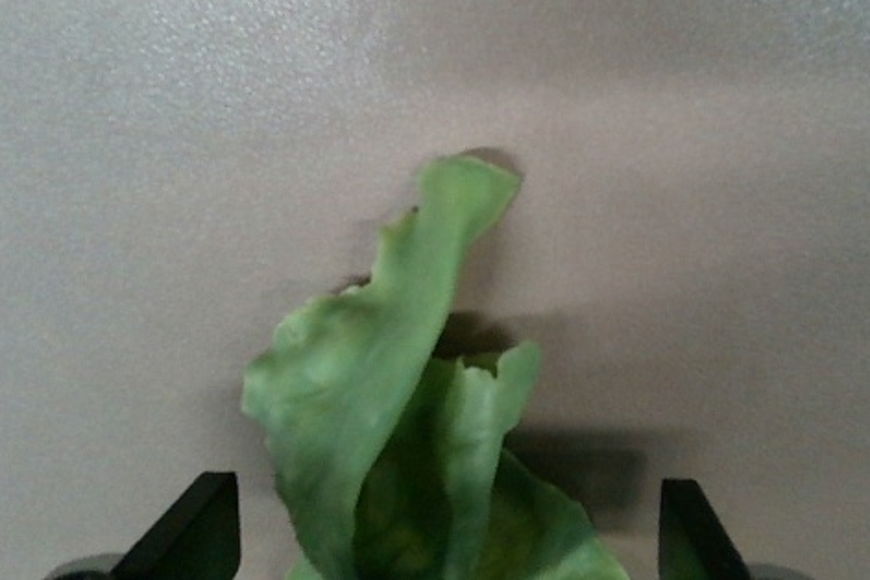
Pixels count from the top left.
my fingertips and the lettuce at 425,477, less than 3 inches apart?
Yes.
